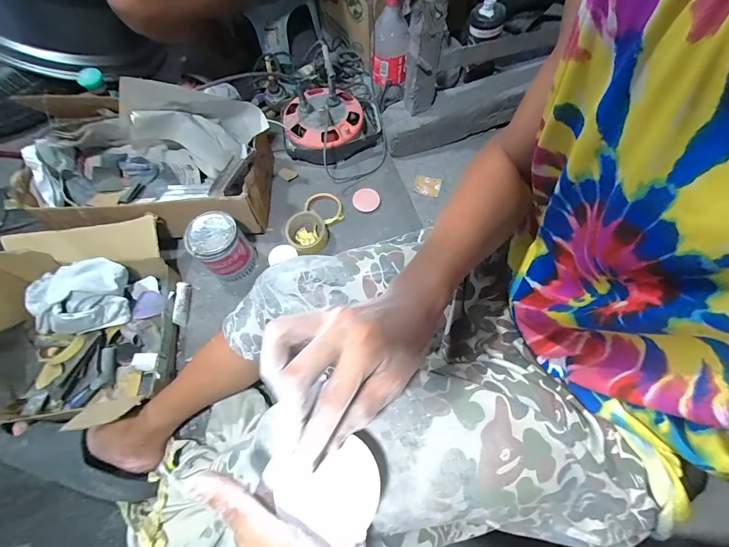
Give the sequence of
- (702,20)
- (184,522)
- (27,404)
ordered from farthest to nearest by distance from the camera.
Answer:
(27,404)
(184,522)
(702,20)

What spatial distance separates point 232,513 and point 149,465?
1.792ft

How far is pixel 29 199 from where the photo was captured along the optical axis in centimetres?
70.0

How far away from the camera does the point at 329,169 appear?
2.893 feet

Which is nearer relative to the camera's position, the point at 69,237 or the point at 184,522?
the point at 184,522

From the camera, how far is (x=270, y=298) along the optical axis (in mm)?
461

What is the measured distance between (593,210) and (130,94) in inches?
29.14

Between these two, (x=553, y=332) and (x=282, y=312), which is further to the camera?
(x=282, y=312)

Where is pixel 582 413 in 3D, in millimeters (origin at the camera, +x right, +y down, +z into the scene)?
(204, 131, 316)

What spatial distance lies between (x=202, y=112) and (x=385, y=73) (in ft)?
1.430

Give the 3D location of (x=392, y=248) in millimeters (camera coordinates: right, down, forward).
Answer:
(40, -35, 477)

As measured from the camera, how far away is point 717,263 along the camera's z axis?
6.78 inches

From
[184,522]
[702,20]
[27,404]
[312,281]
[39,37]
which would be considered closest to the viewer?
[702,20]

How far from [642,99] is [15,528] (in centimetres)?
101.4

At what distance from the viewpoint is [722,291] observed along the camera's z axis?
7.08 inches

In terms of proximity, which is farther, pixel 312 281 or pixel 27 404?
pixel 27 404

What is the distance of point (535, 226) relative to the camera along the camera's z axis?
0.403 meters

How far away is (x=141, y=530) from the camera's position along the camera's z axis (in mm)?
544

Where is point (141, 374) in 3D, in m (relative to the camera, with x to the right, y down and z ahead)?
(-0.435, 0.198, 0.660)

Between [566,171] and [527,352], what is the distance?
7.33 inches

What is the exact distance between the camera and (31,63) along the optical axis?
2.798 feet

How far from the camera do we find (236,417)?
628 millimetres

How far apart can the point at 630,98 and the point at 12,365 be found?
3.233 ft
